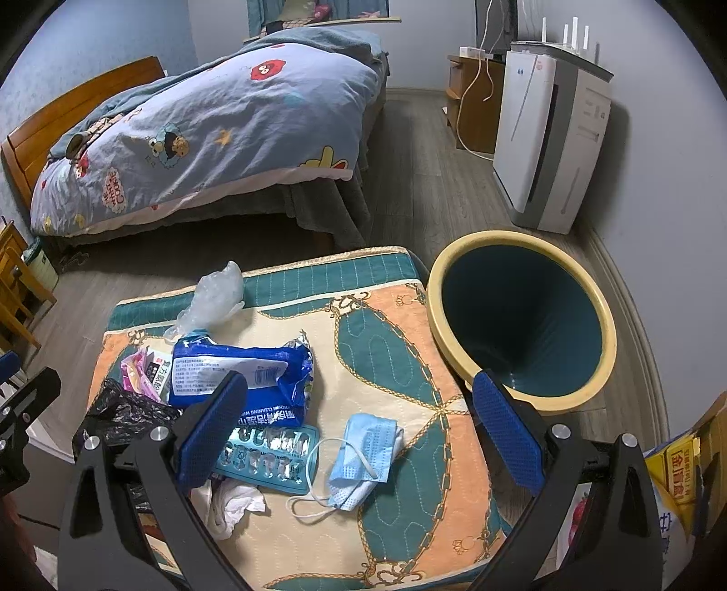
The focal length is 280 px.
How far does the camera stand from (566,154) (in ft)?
1.82

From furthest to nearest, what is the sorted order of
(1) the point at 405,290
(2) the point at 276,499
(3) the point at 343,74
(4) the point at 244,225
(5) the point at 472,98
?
(5) the point at 472,98 → (4) the point at 244,225 → (3) the point at 343,74 → (1) the point at 405,290 → (2) the point at 276,499

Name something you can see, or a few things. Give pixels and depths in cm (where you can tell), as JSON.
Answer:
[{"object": "face mask", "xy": [364, 459], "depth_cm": 19.2}, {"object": "bin", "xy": [523, 318], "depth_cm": 42.3}, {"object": "blister pack", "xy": [268, 459], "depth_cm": 20.9}, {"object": "bed", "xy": [205, 132], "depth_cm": 45.9}, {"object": "desk", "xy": [391, 346], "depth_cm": 29.2}, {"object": "black bag", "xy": [123, 409]}]

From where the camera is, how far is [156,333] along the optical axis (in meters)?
0.33

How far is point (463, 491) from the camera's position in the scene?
7.49 inches

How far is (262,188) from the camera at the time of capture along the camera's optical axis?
0.50 m

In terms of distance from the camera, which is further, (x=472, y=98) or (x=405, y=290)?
(x=472, y=98)

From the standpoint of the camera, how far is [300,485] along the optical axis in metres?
0.20

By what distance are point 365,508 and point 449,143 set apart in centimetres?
153.1

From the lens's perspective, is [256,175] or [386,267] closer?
[386,267]

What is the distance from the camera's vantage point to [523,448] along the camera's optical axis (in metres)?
0.06

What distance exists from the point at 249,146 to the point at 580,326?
631 mm

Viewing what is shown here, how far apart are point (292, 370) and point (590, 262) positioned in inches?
36.44

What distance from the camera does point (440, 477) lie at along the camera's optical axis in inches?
7.96

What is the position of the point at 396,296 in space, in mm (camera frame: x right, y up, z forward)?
(44, 1, 331)

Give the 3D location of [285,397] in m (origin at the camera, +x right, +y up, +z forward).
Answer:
(-0.066, -0.089, 0.232)

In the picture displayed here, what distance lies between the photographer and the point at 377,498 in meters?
0.20

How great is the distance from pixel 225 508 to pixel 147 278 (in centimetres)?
85.3
